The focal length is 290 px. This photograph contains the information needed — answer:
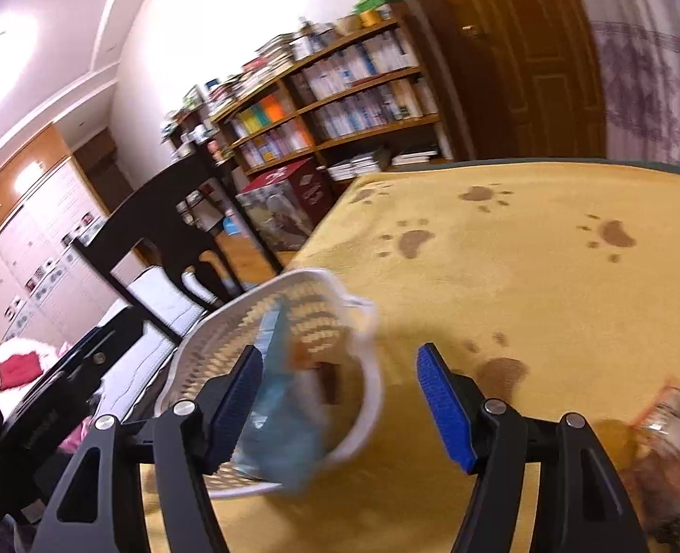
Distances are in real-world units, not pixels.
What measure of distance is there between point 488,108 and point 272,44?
1222mm

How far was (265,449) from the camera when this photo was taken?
119 mm

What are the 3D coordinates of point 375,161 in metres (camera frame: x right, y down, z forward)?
(0.201, -0.653, 1.572)

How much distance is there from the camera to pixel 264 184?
5.744 feet

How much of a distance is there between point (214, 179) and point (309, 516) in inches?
28.57

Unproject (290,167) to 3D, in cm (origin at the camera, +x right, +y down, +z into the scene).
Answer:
(-31.3, -69.0, 176.5)

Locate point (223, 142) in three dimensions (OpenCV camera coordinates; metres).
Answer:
(-0.940, -1.072, 2.054)

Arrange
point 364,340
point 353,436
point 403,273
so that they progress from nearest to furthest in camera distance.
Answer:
point 353,436 < point 364,340 < point 403,273

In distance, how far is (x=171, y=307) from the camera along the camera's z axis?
1.359 m

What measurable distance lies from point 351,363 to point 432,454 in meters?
0.086

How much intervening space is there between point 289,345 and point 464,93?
1.585 metres

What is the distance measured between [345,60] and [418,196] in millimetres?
1321

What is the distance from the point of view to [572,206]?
241 millimetres

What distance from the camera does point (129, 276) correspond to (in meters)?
3.060

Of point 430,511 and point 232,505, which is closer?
point 430,511

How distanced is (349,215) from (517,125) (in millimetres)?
1375

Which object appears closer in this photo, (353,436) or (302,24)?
(353,436)

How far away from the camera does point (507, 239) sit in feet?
0.846

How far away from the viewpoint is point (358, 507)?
0.501ft

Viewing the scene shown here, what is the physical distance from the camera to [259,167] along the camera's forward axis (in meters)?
2.102

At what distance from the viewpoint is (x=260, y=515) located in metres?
0.165

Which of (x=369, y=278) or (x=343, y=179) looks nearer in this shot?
(x=369, y=278)

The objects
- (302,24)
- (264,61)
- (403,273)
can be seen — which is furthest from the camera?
(264,61)
